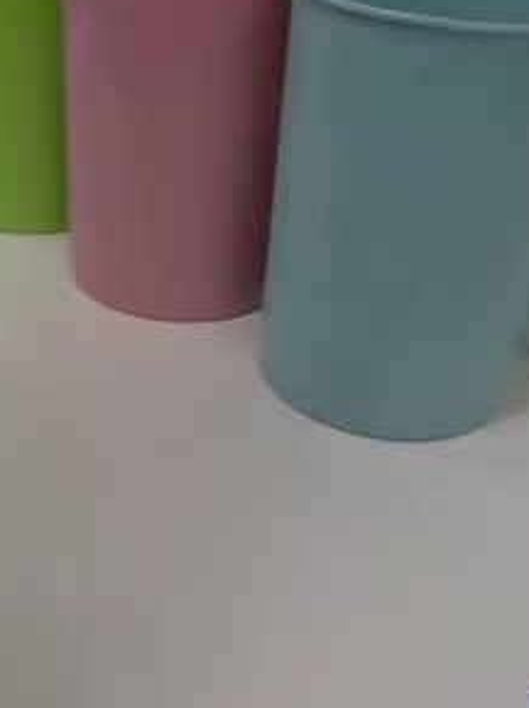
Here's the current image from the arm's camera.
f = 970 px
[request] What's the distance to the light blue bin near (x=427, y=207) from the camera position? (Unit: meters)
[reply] ~0.471 m
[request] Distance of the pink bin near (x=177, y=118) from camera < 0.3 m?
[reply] no
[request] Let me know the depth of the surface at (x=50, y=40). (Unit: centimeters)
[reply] ~64.8 cm
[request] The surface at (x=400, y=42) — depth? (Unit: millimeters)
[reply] ~429 mm
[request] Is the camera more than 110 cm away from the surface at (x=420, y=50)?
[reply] no
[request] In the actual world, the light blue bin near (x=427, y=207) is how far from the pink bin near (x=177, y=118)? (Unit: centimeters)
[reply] ~16.7 cm
